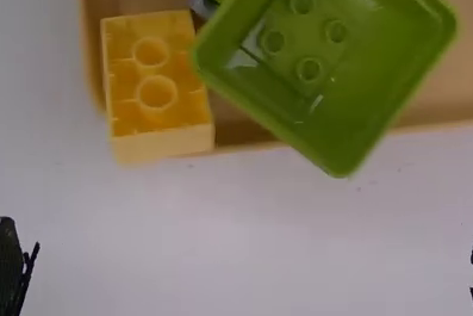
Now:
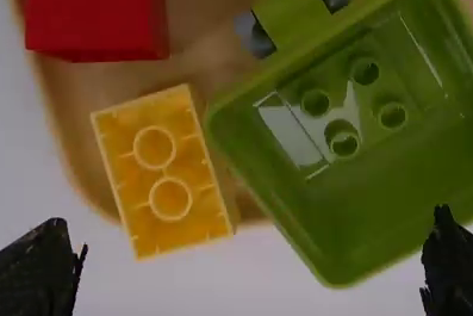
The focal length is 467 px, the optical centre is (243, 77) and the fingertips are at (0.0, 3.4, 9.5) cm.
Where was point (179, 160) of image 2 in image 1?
[171, 66]
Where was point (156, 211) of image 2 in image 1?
[141, 102]
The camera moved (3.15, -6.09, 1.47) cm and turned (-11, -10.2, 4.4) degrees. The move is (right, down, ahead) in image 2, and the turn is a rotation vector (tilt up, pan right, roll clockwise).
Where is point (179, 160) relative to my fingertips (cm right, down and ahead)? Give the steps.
Same point in image 1: (171, 66)
Lens distortion: small
With the camera's turn undone = (171, 66) rotated by (11, 10.2, -4.4) degrees = (250, -22)
Shift in y = -22 - 160 = -182 px
Pixels from centre = -22 - 77 = -99 px
Depth = (focal length * move down - pixels from centre * move ahead) / shift = (467 * (-6.09) - (-99) * 1.47) / (-182) = (-2844.03 - (-145.53)) / (-182) = -2698.5 / (-182) = 14.8 cm
Right of the camera = (x - centre x) * depth / focal length = (179 - 243) * 14.8 / 467 = -2.0 cm
Down from the camera = (y - centre y) * depth / focal length = (160 - 77) * 14.8 / 467 = 2.6 cm
Offset = (right, down, depth) - fingertips = (-2.0, 2.6, 14.8) - (0.0, 3.4, 9.5) = (-2.0, -0.8, 5.3) cm
If I closed now, would that point be between the fingertips? no
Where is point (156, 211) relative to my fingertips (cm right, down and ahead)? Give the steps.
Same point in image 1: (141, 102)
Lens distortion: small
With the camera's turn undone = (141, 102) rotated by (11, 10.2, -4.4) degrees = (224, 17)
Shift in y = 17 - 211 = -194 px
Pixels from centre = 17 - 77 = -60 px
Depth = (focal length * move down - pixels from centre * move ahead) / shift = (467 * (-6.09) - (-60) * 1.47) / (-194) = (-2844.03 - (-88.2)) / (-194) = -2755.83 / (-194) = 14.2 cm
Right of the camera = (x - centre x) * depth / focal length = (156 - 243) * 14.2 / 467 = -2.6 cm
Down from the camera = (y - centre y) * depth / focal length = (211 - 77) * 14.2 / 467 = 4.1 cm
Offset = (right, down, depth) - fingertips = (-2.6, 4.1, 14.2) - (0.0, 3.4, 9.5) = (-2.6, 0.7, 4.7) cm
If I closed now, would that point be between the fingertips? no
